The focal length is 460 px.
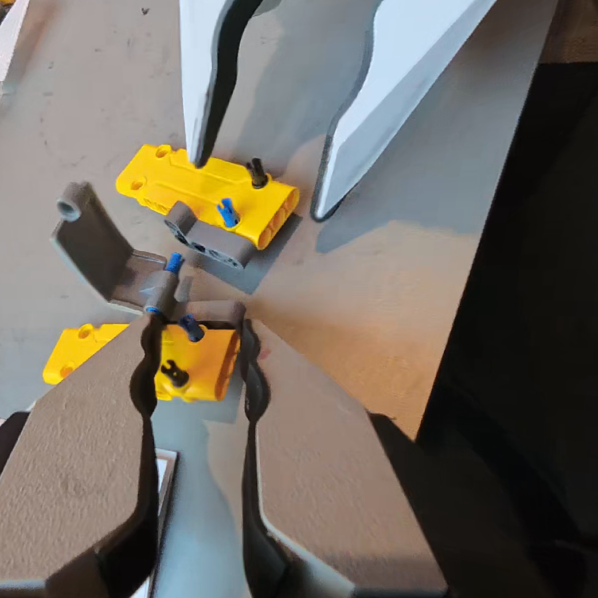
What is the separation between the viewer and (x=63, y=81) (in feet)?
0.72

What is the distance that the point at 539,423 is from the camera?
0.835 ft

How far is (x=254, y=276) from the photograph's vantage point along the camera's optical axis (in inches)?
6.44

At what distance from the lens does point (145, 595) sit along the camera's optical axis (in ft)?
0.41

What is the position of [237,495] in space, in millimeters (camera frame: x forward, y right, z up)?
(135, -20, -61)

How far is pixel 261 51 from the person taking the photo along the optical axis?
0.20 meters

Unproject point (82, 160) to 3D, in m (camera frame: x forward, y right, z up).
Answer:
(0.200, -0.098, 0.060)

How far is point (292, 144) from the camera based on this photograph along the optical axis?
7.16 inches

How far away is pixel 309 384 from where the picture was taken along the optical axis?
0.10 metres

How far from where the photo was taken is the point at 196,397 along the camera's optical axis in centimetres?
13.1

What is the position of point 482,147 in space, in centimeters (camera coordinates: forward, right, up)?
(16.8, 5.3, 4.5)

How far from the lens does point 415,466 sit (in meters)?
0.09

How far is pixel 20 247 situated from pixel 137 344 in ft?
0.40
